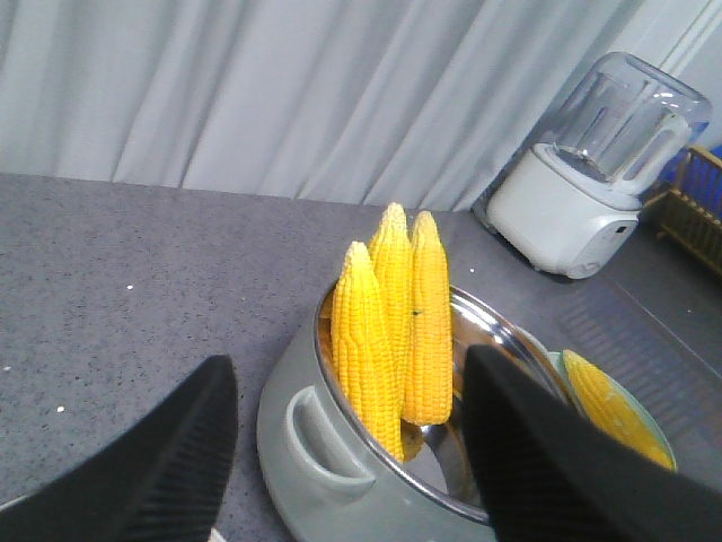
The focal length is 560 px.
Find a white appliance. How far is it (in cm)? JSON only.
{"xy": [568, 203], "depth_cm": 92.0}
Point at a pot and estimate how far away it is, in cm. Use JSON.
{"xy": [336, 486], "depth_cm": 33.0}
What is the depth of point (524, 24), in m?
0.795
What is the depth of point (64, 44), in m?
0.531
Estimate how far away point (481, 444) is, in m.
0.090
